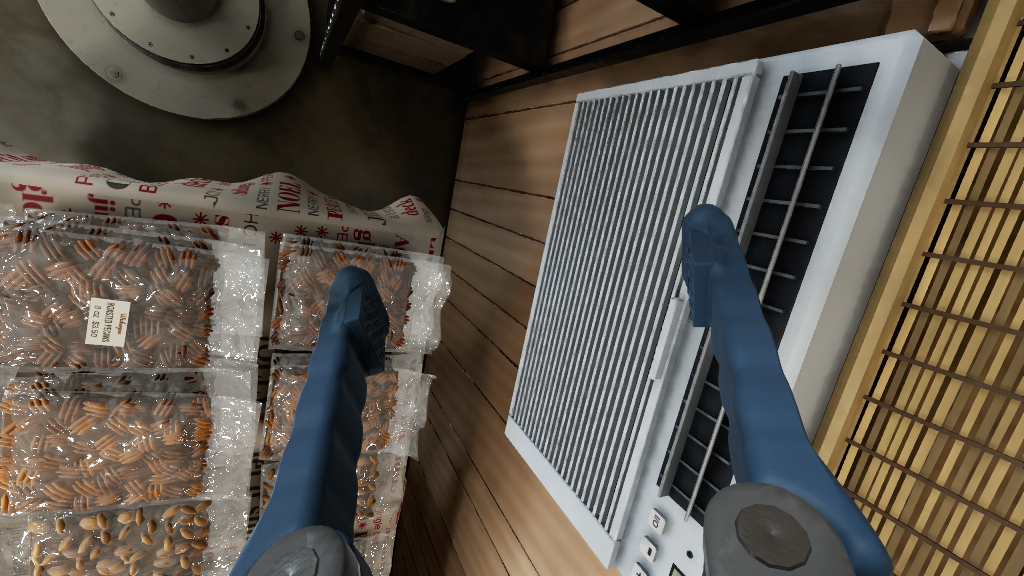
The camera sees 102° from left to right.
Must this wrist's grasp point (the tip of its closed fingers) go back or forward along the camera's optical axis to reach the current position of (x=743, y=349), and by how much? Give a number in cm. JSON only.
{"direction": "back", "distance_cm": 7.9}

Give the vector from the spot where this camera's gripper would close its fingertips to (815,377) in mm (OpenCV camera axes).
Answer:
(290, 95, 233)

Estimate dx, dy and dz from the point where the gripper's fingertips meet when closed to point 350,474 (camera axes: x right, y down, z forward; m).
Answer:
(-0.046, 0.055, -0.070)

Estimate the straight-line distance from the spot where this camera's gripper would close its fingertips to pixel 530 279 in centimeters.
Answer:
79.8

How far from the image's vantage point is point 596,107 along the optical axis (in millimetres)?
650

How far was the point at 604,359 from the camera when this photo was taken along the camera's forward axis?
1.925 feet

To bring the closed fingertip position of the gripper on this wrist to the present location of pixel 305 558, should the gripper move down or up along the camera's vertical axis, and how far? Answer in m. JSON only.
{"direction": "down", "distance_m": 0.054}

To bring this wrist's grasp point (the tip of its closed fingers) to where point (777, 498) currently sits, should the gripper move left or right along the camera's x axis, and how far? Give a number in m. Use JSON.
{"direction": "right", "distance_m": 0.036}

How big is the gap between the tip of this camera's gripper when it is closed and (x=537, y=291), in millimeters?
575

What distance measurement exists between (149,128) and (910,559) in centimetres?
159.8

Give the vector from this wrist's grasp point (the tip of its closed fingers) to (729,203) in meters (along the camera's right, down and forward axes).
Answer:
(0.231, -0.084, 0.280)

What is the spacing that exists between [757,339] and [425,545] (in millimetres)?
1671

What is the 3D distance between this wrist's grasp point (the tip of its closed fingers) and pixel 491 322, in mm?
966

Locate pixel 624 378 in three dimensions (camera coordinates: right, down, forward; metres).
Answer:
(0.148, 0.119, 0.552)

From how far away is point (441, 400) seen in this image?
4.686 feet

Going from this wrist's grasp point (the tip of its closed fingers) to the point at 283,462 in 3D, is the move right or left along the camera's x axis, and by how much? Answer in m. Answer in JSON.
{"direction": "left", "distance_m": 0.057}

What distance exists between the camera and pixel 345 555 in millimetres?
72

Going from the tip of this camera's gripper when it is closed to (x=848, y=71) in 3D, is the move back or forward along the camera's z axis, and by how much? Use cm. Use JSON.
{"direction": "forward", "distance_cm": 18.9}

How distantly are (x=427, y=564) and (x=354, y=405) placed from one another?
1614mm

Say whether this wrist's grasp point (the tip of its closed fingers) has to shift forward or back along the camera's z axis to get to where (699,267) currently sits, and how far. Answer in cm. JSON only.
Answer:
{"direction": "back", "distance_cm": 4.6}
